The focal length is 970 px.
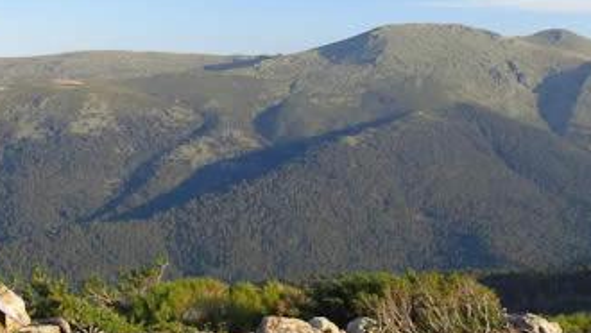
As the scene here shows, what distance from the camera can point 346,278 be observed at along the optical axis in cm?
2518

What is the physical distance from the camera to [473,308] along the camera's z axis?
75.0ft

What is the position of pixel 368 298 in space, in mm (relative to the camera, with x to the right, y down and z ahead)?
(1703, 3111, 22723)

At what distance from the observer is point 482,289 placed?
24066mm

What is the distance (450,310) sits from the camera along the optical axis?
2254 centimetres

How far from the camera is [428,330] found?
2190 cm

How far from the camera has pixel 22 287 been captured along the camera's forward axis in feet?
67.8

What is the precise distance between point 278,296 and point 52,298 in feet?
23.9

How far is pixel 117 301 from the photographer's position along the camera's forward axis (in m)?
23.3

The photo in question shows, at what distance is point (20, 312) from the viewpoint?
13517mm

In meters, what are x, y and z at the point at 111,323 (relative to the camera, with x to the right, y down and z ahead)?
(-3.45, 2.95, 17.93)

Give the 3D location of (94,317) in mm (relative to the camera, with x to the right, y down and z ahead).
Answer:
(-3843, 2891, 18201)

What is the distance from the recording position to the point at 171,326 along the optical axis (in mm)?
19019
